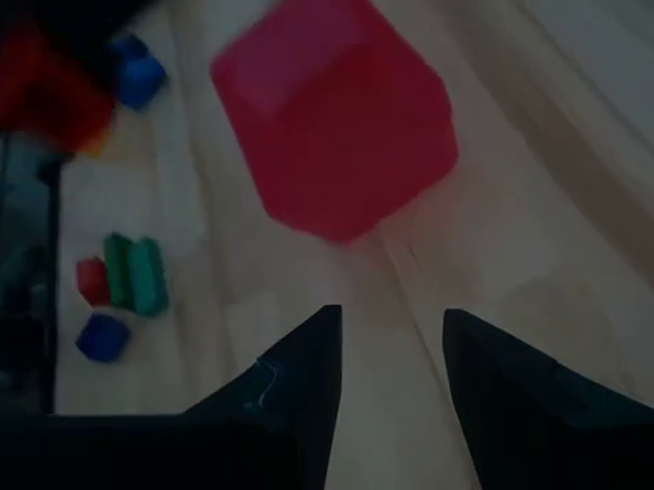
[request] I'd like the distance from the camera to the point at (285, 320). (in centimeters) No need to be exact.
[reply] approx. 32cm
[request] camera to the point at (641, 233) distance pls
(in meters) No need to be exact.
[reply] approx. 0.22m
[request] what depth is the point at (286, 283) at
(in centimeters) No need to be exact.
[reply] approx. 33cm
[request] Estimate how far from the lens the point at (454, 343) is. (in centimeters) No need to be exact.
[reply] approx. 10cm
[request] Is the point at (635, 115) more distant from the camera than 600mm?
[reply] no
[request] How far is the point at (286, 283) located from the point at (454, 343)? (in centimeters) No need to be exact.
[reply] approx. 24cm
